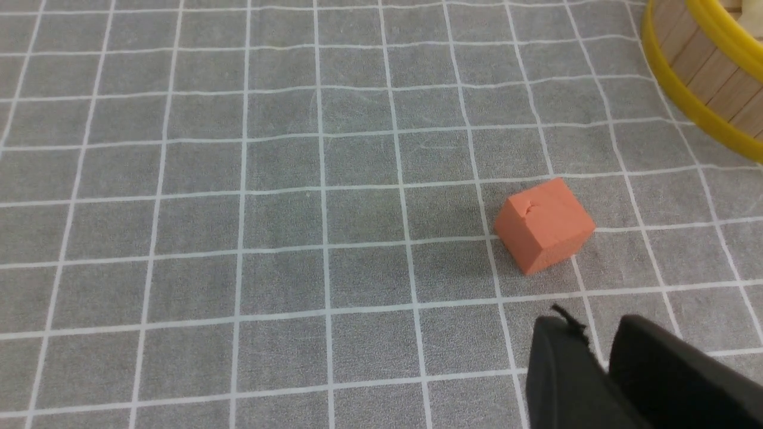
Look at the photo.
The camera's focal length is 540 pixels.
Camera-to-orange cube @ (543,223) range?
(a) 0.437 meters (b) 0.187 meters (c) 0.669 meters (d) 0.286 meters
d
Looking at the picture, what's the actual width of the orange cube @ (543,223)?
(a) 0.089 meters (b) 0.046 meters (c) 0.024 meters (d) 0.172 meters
b
